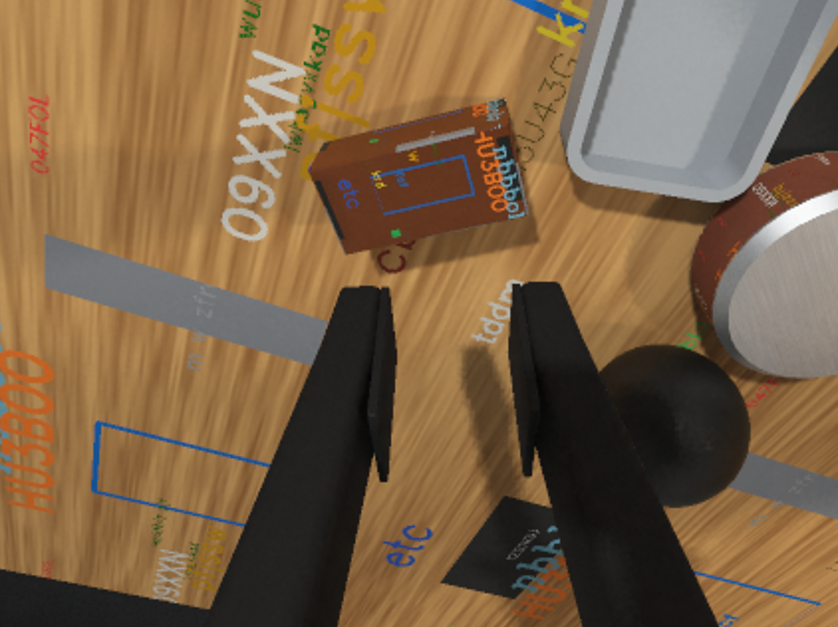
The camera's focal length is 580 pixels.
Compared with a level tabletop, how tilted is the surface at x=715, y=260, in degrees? 90
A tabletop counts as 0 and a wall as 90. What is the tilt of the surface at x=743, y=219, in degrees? 90
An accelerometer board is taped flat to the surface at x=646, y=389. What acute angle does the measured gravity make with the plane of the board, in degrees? 15
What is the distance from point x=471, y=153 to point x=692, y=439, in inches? 5.1
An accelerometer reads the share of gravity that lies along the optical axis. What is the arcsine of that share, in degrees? 52
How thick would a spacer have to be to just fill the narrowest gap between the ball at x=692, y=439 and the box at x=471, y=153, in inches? 3.1
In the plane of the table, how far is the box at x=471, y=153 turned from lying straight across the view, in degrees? 17
